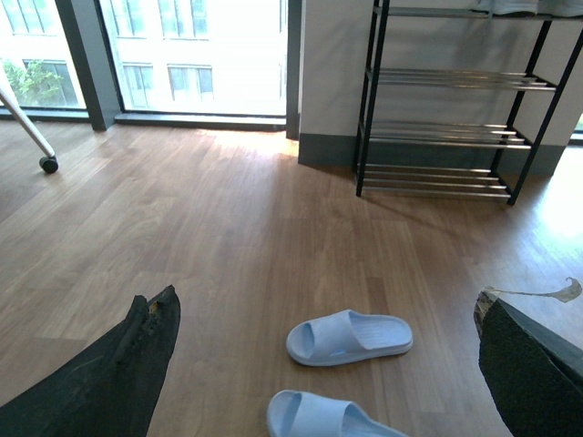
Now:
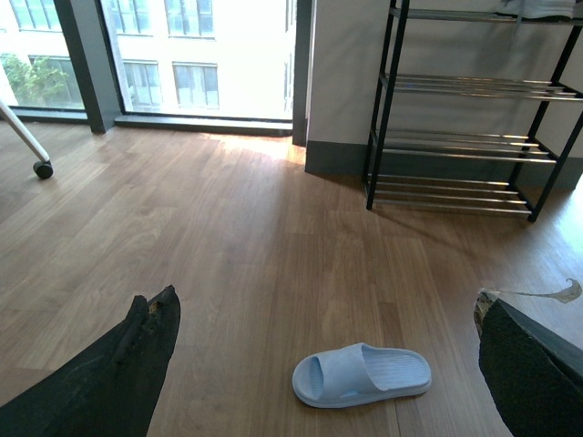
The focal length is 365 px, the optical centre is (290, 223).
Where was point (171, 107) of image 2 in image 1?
[169, 106]
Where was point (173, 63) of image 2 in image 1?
[168, 65]
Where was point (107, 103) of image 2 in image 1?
[108, 102]
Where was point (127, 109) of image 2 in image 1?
[126, 108]
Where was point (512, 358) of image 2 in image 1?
on the gripper
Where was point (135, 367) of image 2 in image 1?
on the gripper
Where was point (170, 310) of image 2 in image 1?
on the gripper
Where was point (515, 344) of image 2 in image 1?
on the gripper
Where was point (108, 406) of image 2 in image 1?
on the gripper
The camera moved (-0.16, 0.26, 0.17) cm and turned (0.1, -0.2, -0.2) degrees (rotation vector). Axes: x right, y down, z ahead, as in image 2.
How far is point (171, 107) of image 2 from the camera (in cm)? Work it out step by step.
Match in image 1: (169, 106)
Lens distortion: small
Without the rotation = (169, 106) rotated by (-0.1, 0.2, 0.2) degrees = (171, 106)
Disparity in y = 106 - 107 = -1 px, too small to triangulate
Depth ≈ 179.8 cm
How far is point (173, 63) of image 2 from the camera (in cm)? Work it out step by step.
Match in image 1: (168, 65)
Lens distortion: small
Without the rotation = (168, 65) rotated by (-0.1, 0.2, 0.2) degrees = (170, 66)
Disparity in x = 170 - 173 = -3 px, too small to triangulate
Depth ≈ 168.6 cm
